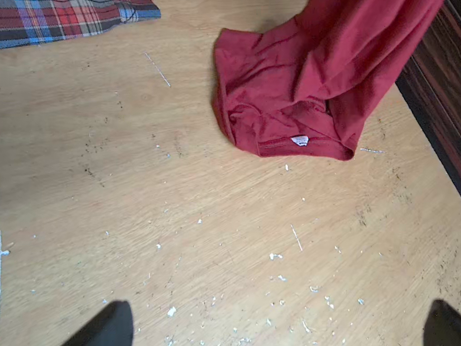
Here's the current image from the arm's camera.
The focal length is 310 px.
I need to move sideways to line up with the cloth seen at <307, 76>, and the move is 6 cm to the right.
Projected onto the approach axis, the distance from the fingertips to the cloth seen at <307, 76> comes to 35 cm.
